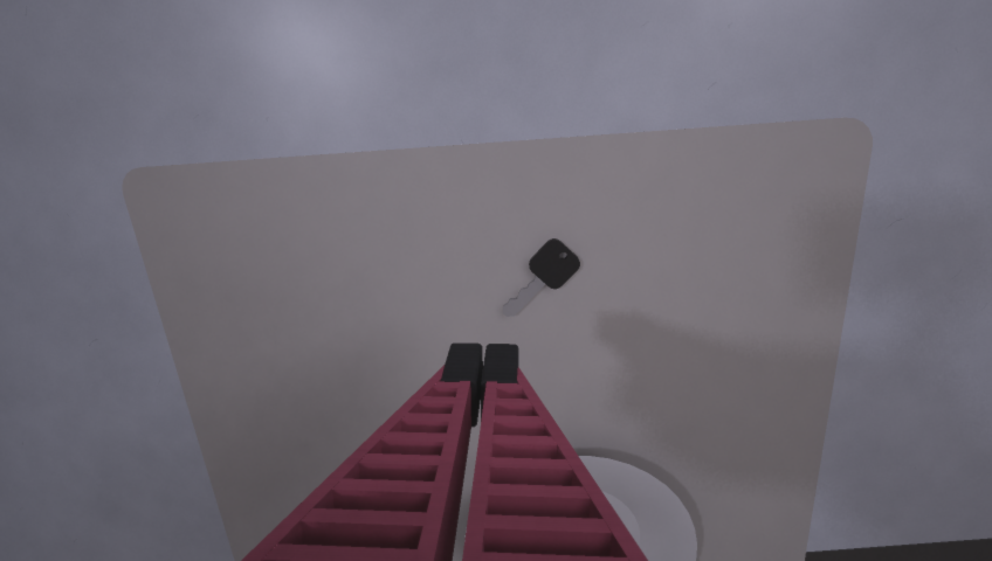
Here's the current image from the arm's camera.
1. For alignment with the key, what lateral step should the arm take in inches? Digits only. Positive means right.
1.0
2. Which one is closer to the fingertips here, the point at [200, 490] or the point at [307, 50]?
point at [307, 50]
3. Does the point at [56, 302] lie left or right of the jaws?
left
